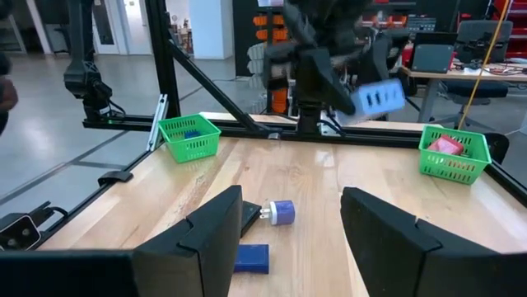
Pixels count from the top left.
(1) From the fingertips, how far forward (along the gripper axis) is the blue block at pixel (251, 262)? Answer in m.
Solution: 0.157 m
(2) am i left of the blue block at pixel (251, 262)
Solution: no
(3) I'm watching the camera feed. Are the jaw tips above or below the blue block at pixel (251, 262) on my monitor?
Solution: above
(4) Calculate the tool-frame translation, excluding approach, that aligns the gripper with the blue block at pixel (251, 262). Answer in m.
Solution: left: 0.027 m, down: 0.183 m
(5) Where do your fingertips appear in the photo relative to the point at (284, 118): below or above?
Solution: below
